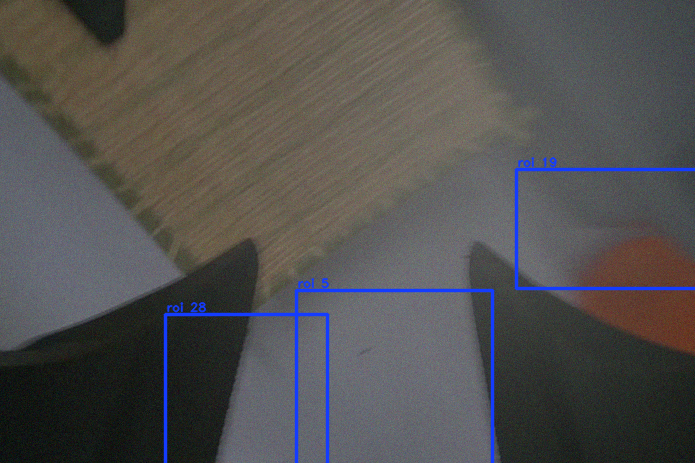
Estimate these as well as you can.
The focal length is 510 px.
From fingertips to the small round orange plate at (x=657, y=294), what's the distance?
33.6 cm.
